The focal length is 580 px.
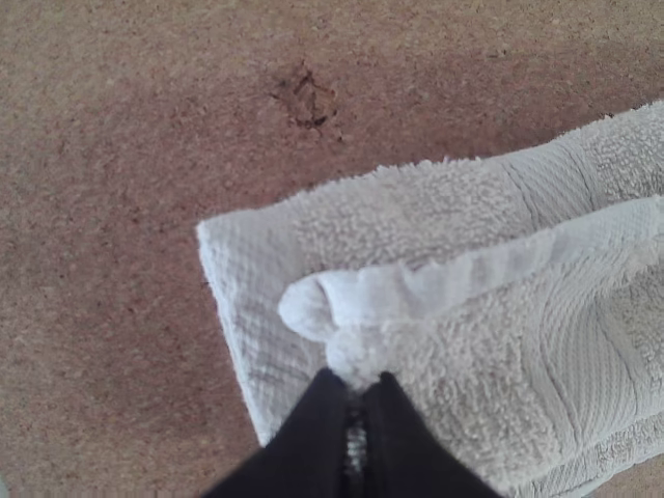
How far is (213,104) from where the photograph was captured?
12.7cm

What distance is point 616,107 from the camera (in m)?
0.147

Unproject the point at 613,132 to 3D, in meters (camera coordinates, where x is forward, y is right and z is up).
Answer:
(0.142, 0.072, 0.036)

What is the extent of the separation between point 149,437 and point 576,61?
0.505 feet

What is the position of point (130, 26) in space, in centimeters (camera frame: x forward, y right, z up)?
(12.2, -5.7, 5.9)

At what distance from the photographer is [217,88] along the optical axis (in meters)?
0.127

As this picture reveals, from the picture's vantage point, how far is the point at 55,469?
0.126 m

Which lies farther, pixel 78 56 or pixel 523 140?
pixel 523 140

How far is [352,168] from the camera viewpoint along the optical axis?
13.5cm

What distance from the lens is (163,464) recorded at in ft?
0.431

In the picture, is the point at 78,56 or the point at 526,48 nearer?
the point at 78,56

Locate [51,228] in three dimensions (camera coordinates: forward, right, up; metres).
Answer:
(0.123, -0.076, 0.008)

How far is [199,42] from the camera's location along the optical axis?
126 millimetres

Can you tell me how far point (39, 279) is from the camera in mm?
123

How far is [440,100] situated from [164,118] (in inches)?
2.67

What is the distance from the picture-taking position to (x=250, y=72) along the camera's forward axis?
5.06 inches

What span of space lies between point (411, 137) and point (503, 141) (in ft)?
0.082

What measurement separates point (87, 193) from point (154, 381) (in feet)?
0.160

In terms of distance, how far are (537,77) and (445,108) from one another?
0.097ft

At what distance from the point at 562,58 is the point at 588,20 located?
1.9 centimetres
